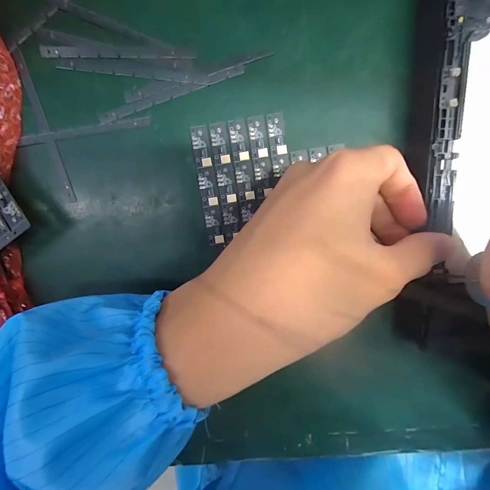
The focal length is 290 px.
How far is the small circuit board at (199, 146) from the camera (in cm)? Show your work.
Opposite edges: (197, 126), (204, 167)
Real span ≈ 2.7 cm
Span in the image = √((204 − 197)² + (167 − 126)²) = 42 px
Distance from the camera = focal length × real span ÷ span in the image = 290 × 2.7 ÷ 42 = 18.6 cm
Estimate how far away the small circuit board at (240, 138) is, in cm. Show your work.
Opposite edges: (236, 119), (241, 162)
Real span ≈ 2.7 cm
Span in the image = √((241 − 236)² + (162 − 119)²) = 43 px
Distance from the camera = focal length × real span ÷ span in the image = 290 × 2.7 ÷ 43 = 18.2 cm
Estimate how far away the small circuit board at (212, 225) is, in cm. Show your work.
Opposite edges: (210, 206), (217, 244)
Real span ≈ 2.5 cm
Span in the image = √((217 − 210)² + (244 − 206)²) = 39 px
Distance from the camera = focal length × real span ÷ span in the image = 290 × 2.5 ÷ 39 = 18.6 cm
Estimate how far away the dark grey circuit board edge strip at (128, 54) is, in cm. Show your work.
Opposite edges: (39, 52), (192, 54)
Real span ≈ 9.3 cm
Span in the image = √((192 − 39)² + (54 − 52)²) = 153 px
Distance from the camera = focal length × real span ÷ span in the image = 290 × 9.3 ÷ 153 = 17.6 cm
